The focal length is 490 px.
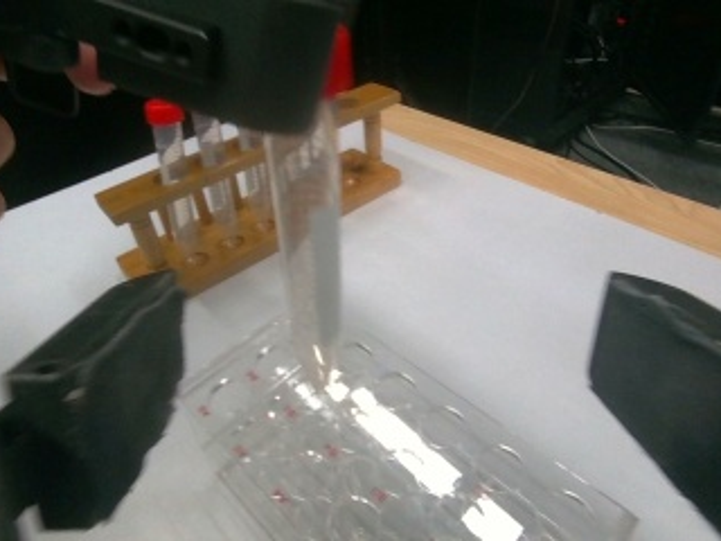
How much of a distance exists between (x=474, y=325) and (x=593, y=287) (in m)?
0.089

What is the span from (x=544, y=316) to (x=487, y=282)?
44 millimetres

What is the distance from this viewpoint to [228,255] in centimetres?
36.0

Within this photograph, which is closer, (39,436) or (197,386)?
(39,436)

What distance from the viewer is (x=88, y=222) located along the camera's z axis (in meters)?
0.432

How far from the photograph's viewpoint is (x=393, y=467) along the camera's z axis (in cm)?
17.3

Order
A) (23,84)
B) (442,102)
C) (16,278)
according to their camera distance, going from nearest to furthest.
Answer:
(23,84) < (16,278) < (442,102)

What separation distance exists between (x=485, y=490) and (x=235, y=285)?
0.241 m

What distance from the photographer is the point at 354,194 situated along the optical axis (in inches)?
16.35

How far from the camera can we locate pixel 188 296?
1.126ft

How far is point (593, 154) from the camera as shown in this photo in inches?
66.54

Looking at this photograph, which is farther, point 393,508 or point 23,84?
point 393,508

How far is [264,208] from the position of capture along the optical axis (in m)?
0.380

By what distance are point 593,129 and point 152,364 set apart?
6.652ft

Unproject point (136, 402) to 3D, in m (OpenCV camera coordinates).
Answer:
(-0.033, 0.020, 0.071)

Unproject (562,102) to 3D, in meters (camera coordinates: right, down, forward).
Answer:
(0.652, -0.545, 1.615)

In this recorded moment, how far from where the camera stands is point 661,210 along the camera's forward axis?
429 millimetres
